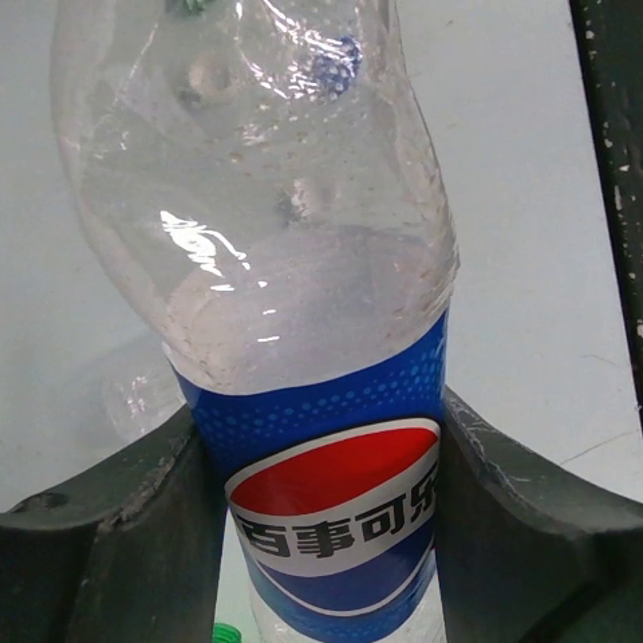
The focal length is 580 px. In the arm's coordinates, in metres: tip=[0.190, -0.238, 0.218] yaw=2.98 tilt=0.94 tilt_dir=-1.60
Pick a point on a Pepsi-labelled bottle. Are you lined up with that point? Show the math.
Pepsi-labelled bottle: pixel (253, 261)
Spot straight below the gripper: (333, 391)
Offset right in the image ≈ 0.001 m
Offset up in the image ≈ 0.024 m
Image right, in the arm's axes = (cos(yaw), sin(yaw)) = (cos(2.98), sin(2.98)) = (-0.987, 0.161)
Image up, in the arm's axes = (-sin(yaw), cos(yaw)) = (-0.161, -0.987)
Move = offset right × image right + offset up × image up = 0.001 × (-0.987, 0.161) + 0.024 × (-0.161, -0.987) = (-0.005, -0.024) m
New position = tip + move = (0.190, -0.238) + (-0.005, -0.024) = (0.185, -0.262) m
Distance to move = √((-0.005)² + (-0.024)²) = 0.025 m
Lined up (within 0.02 m)? 0.025 ≥ 0.02, so no
